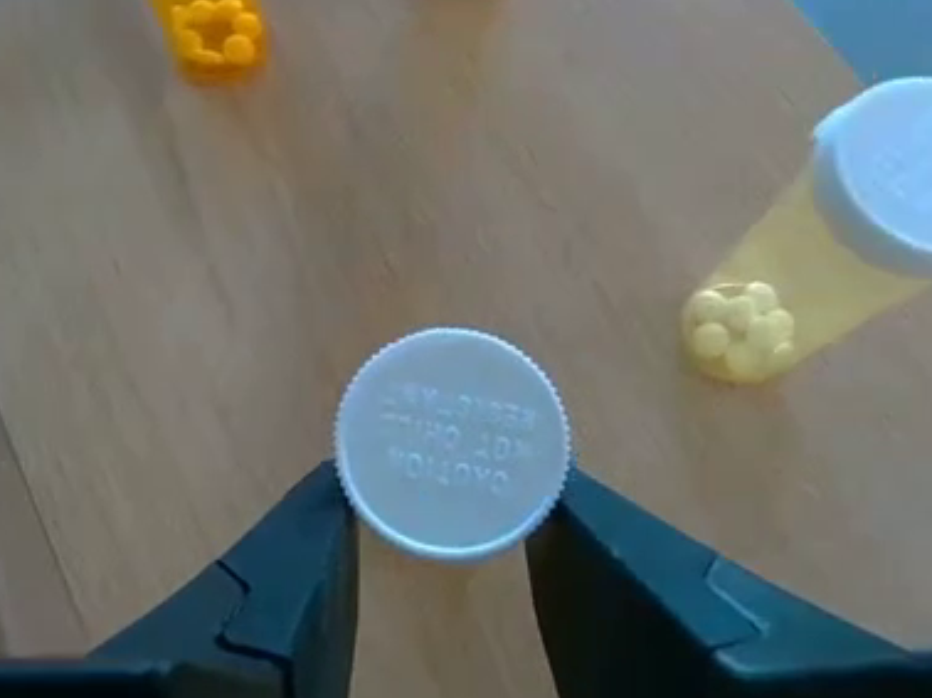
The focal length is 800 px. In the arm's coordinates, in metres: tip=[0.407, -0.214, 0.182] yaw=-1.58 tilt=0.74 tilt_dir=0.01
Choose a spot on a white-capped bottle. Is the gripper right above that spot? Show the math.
White-capped bottle: at (452, 442)
Where the gripper would land: (453, 488)
Gap right in the image ~ -0.001 m
Gap up in the image ~ 0.000 m
Image right, in the arm's axes = (cos(yaw), sin(yaw)) = (cos(-1.58), sin(-1.58)) = (-0.009, -1.000)
Image up, in the arm's axes = (-sin(yaw), cos(yaw)) = (1.000, -0.009)
Move = gap right * image right + gap up * image up = -0.001 * (-0.009, -1.000) + 0.000 * (1.000, -0.009) = (0.000, 0.001) m
Goal = tip + move = (0.407, -0.214) + (0.000, 0.001) = (0.407, -0.213) m
Length of the move = sqrt(0.000**2 + 0.001**2) = 0.001 m
Lined up (within 0.02 m)? 0.001 < 0.02, so yes
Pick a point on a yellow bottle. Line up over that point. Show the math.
Yellow bottle: at (866, 223)
Where the gripper would land: (453, 488)
Gap right in the image ~ 0.051 m
Gap up in the image ~ 0.027 m
Image right, in the arm's axes = (cos(yaw), sin(yaw)) = (cos(-1.58), sin(-1.58)) = (-0.009, -1.000)
Image up, in the arm's axes = (-sin(yaw), cos(yaw)) = (1.000, -0.009)
Move = gap right * image right + gap up * image up = 0.051 * (-0.009, -1.000) + 0.027 * (1.000, -0.009) = (0.027, -0.051) m
Goal = tip + move = (0.407, -0.214) + (0.027, -0.051) = (0.434, -0.265) m
Length of the move = sqrt(0.027**2 + (-0.051)**2) = 0.058 m
Lined up already (within 0.02 m)? 0.058 >= 0.02, so no
